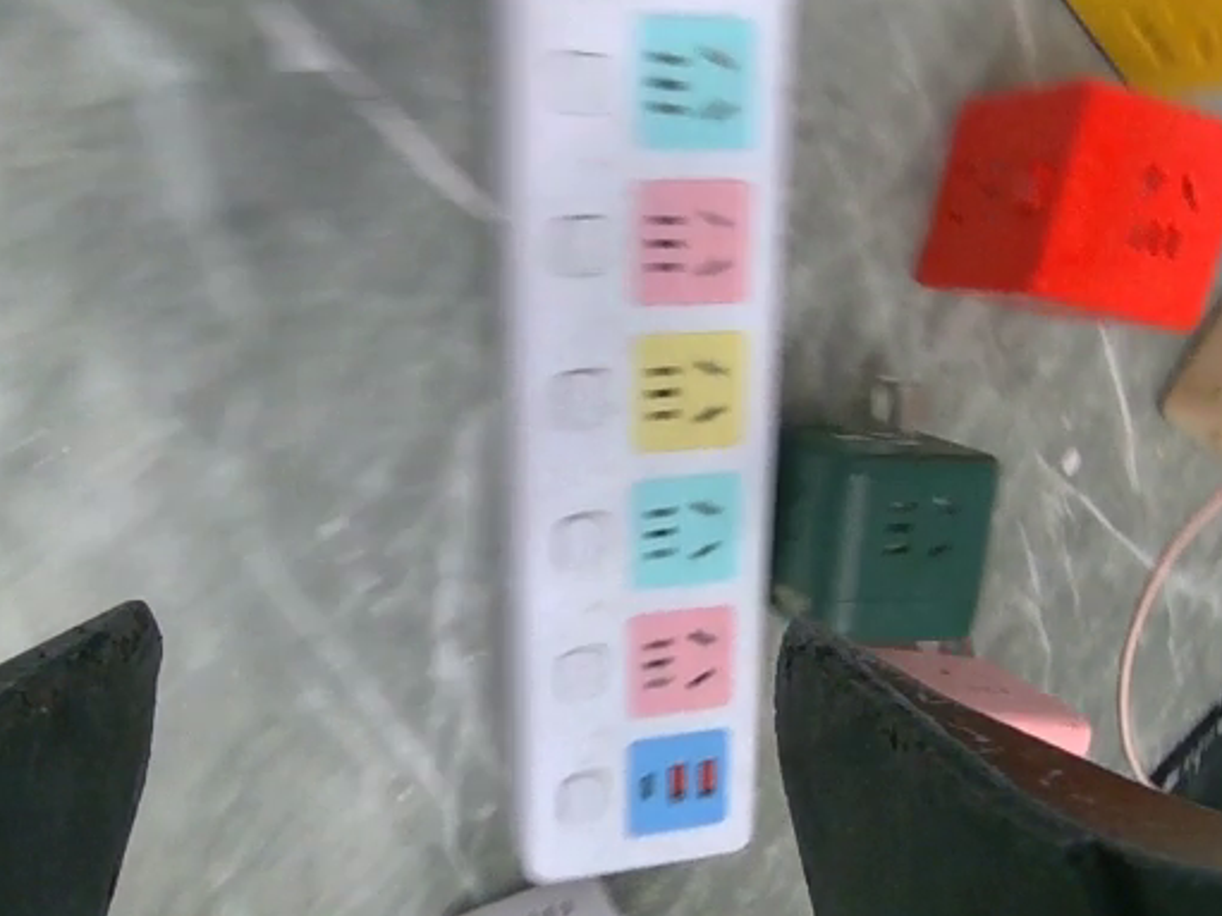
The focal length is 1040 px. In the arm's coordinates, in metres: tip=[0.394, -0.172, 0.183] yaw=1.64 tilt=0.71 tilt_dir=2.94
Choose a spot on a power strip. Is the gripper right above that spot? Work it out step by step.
Power strip: pixel (649, 10)
Going straight down, the gripper lands at: (364, 453)
Gap right in the picture: about 0.073 m
Gap up in the picture: about 0.121 m
Picture right, in the arm's axes = (cos(yaw), sin(yaw)) = (cos(1.64), sin(1.64)) = (-0.069, 0.998)
Picture up, in the arm's axes = (-sin(yaw), cos(yaw)) = (-0.998, -0.069)
Move = gap right * picture right + gap up * picture up = 0.073 * (-0.069, 0.998) + 0.121 * (-0.998, -0.069) = (-0.126, 0.065) m
Goal = tip + move = (0.394, -0.172) + (-0.126, 0.065) = (0.268, -0.107) m
Length of the move = sqrt((-0.126)^2 + 0.065^2) = 0.142 m
Lined up (within 0.02 m)? 0.142 >= 0.02, so no
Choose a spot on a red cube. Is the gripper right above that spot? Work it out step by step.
Red cube: pixel (1091, 180)
Going straight down, the gripper lands at: (364, 453)
Gap right in the picture: about 0.192 m
Gap up in the picture: about 0.081 m
Picture right, in the arm's axes = (cos(yaw), sin(yaw)) = (cos(1.64), sin(1.64)) = (-0.069, 0.998)
Picture up, in the arm's axes = (-sin(yaw), cos(yaw)) = (-0.998, -0.069)
Move = gap right * picture right + gap up * picture up = 0.192 * (-0.069, 0.998) + 0.081 * (-0.998, -0.069) = (-0.094, 0.186) m
Goal = tip + move = (0.394, -0.172) + (-0.094, 0.186) = (0.300, 0.014) m
Length of the move = sqrt((-0.094)^2 + 0.186^2) = 0.208 m
Lined up (within 0.02 m)? 0.208 >= 0.02, so no
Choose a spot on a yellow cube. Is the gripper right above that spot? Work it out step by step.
Yellow cube: pixel (1211, 5)
Going straight down, the gripper lands at: (364, 453)
Gap right in the picture: about 0.234 m
Gap up in the picture: about 0.130 m
Picture right, in the arm's axes = (cos(yaw), sin(yaw)) = (cos(1.64), sin(1.64)) = (-0.069, 0.998)
Picture up, in the arm's axes = (-sin(yaw), cos(yaw)) = (-0.998, -0.069)
Move = gap right * picture right + gap up * picture up = 0.234 * (-0.069, 0.998) + 0.130 * (-0.998, -0.069) = (-0.146, 0.225) m
Goal = tip + move = (0.394, -0.172) + (-0.146, 0.225) = (0.248, 0.053) m
Length of the move = sqrt((-0.146)^2 + 0.225^2) = 0.268 m
Lined up (within 0.02 m)? 0.268 >= 0.02, so no
